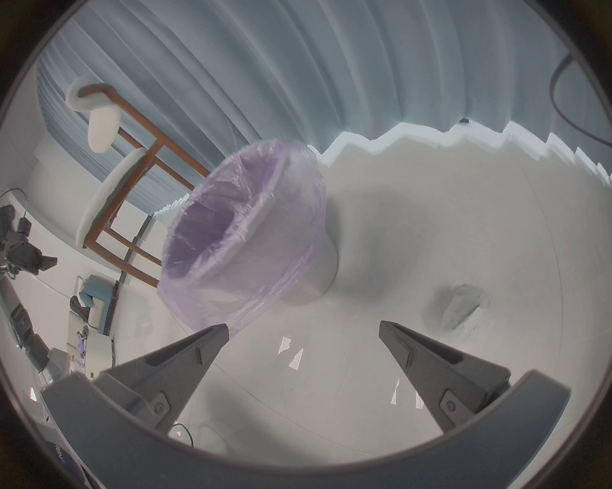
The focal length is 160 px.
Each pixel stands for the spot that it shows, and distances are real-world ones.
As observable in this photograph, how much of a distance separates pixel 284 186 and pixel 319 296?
234 millimetres

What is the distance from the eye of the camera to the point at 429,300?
219 millimetres

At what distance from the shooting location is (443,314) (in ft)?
0.651

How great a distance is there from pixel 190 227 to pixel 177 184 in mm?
1223

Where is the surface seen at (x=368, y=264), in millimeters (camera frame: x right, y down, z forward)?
(121, 37, 304)

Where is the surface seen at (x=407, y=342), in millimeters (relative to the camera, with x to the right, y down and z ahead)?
(51, 48, 66)

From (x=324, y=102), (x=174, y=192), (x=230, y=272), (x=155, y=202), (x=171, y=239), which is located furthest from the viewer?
(x=155, y=202)

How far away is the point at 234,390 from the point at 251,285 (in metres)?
0.360

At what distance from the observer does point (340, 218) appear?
1.269 ft

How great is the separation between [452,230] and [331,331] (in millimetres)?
293

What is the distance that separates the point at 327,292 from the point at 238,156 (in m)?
0.296

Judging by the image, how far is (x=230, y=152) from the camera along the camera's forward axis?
0.657 meters

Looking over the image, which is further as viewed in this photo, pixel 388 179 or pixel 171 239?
pixel 388 179

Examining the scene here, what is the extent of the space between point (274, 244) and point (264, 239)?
0.012 meters

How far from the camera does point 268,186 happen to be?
0.439 ft

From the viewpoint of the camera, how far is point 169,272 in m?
0.169

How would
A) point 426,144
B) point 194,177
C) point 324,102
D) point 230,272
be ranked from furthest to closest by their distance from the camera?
point 194,177
point 324,102
point 426,144
point 230,272

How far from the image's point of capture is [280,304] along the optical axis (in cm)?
35.5

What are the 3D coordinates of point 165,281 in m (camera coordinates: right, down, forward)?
(-0.166, 0.044, 0.158)

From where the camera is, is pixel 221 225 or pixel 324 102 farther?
pixel 324 102

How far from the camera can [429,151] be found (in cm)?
33.7

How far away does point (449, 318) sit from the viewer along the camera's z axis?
0.626 ft

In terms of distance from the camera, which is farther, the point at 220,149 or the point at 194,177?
the point at 194,177
